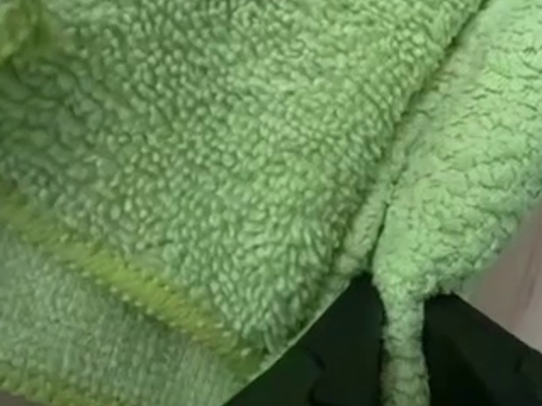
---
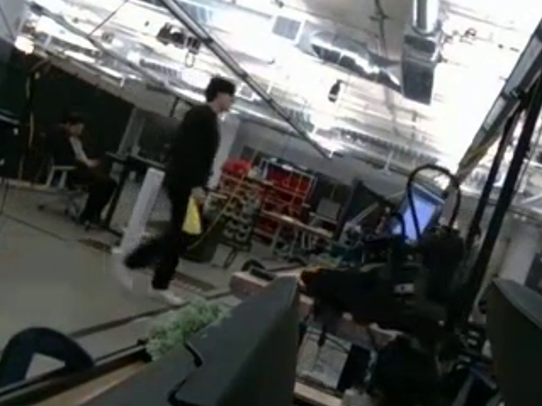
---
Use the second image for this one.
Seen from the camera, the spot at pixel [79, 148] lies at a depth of 511.8 centimetres.
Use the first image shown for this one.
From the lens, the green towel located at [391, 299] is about 9.1 centimetres away.
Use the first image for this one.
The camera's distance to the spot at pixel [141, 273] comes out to 8.8 centimetres.
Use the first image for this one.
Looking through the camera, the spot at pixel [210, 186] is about 9.1 centimetres away.
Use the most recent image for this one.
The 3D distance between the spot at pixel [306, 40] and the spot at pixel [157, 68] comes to 147.1 centimetres.
